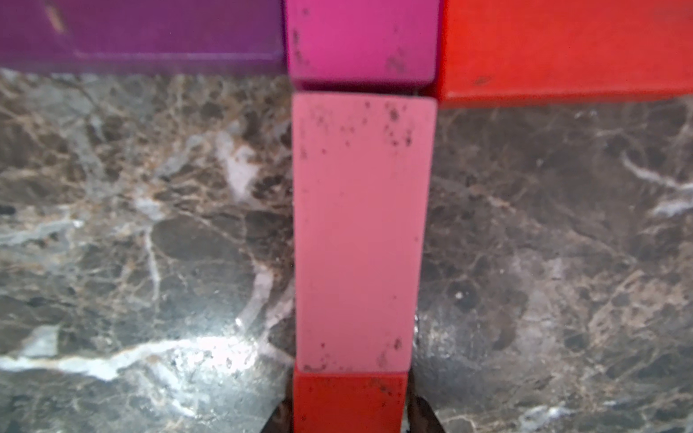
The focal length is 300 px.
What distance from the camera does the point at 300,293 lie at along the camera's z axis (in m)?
0.069

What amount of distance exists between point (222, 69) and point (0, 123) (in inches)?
2.17

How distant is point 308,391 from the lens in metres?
0.075

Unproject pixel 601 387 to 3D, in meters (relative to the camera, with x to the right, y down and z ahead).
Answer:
(0.086, 0.054, 0.097)

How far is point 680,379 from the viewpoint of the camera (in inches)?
3.83

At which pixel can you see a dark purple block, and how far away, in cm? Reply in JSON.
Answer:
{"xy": [111, 14], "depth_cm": 5.7}

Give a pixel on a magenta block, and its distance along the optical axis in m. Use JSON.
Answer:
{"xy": [361, 26], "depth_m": 0.058}

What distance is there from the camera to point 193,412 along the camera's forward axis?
0.301ft

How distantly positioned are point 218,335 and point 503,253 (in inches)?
3.37

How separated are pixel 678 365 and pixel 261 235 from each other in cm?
14.1

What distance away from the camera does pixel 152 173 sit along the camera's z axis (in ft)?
0.251

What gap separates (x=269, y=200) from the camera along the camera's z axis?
7.9cm

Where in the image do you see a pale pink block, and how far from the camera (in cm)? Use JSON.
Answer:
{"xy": [361, 233], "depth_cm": 6.6}

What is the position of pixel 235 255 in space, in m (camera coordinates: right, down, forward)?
(-0.030, 0.010, 0.082)

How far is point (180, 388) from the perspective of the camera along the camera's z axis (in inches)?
3.53

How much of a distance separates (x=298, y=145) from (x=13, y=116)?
6.9cm

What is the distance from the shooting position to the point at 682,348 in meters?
0.095

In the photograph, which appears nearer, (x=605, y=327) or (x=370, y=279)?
(x=370, y=279)

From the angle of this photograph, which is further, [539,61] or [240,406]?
[240,406]

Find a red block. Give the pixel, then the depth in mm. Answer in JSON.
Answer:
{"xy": [584, 30], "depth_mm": 61}
